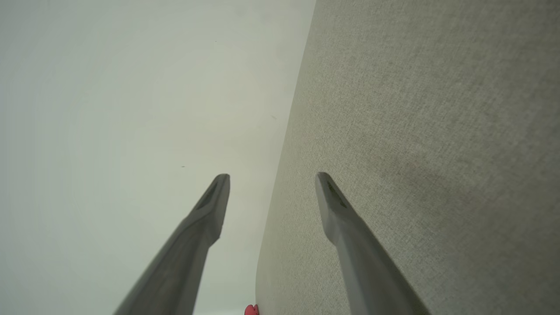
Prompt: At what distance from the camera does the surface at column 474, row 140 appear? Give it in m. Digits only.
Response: 0.106

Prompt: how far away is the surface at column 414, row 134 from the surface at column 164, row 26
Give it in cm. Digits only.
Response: 57.5

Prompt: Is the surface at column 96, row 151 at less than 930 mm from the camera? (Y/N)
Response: Y

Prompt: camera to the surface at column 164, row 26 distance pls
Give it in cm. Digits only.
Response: 47.4

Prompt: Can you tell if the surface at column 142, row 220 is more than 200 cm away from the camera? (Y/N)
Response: N

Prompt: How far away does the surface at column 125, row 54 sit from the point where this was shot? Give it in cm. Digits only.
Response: 49.1

